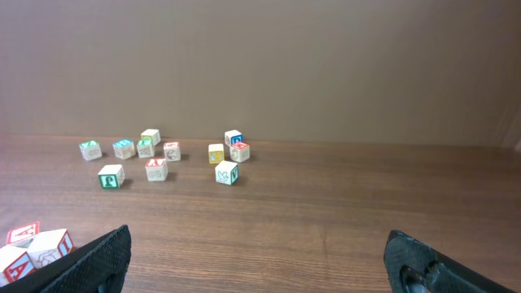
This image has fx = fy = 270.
- Tell me the end-effector-frame translation to the red-faced cube at (17, 267).
a: 0.259 m left; 0.165 m up; 0.128 m forward
b: 0.259 m right; 0.165 m up; 0.128 m forward
c: 0.259 m left; 0.165 m down; 0.128 m forward
d: 0.259 m right; 0.165 m down; 0.128 m forward
- c
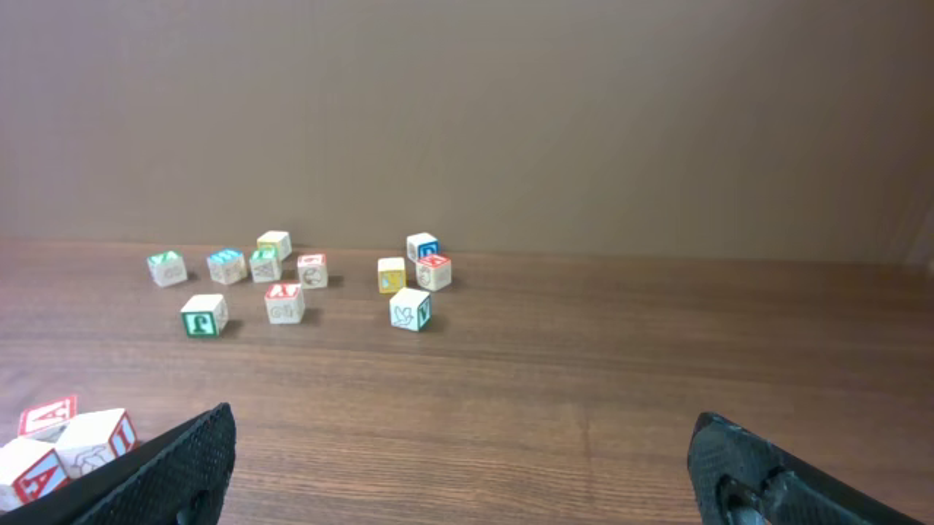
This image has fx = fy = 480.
- Tell me the end-effector-frame translation to the red-faced cube at (98, 436).
a: 0.234 m left; 0.156 m up; 0.153 m forward
b: 0.234 m right; 0.156 m up; 0.153 m forward
c: 0.234 m right; 0.156 m down; 0.153 m forward
d: 0.234 m left; 0.156 m down; 0.153 m forward
- d
